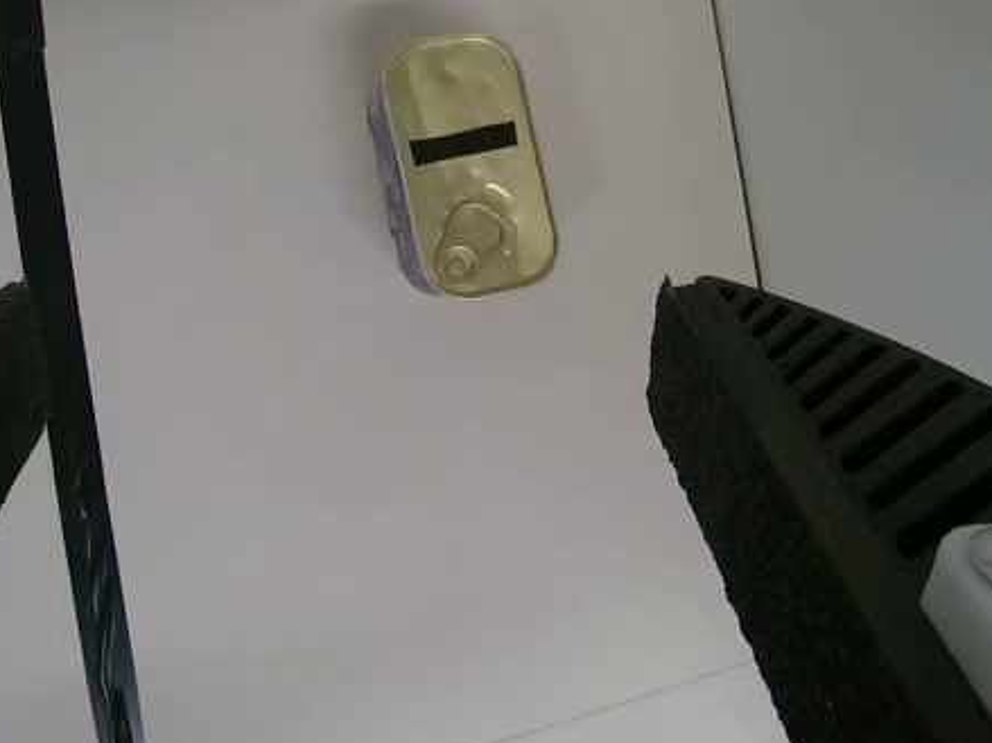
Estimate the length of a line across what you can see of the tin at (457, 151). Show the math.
Actual size ≈ 9.9 cm
Endpoints: (435, 39), (486, 293)
Apparent size = √((486 − 435)² + (293 − 39)²) = 259 px
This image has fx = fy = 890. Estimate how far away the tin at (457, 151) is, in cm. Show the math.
Depth = focal length × actual size / apparent size = 890 × 9.9 / 259 = 34.0 cm
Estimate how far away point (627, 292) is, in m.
0.403
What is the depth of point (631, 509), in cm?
39.5
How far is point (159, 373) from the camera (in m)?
0.352
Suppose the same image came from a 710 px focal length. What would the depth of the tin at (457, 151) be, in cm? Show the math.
Depth = focal length × actual size / apparent size = 710 × 9.9 / 259 = 27.1 cm
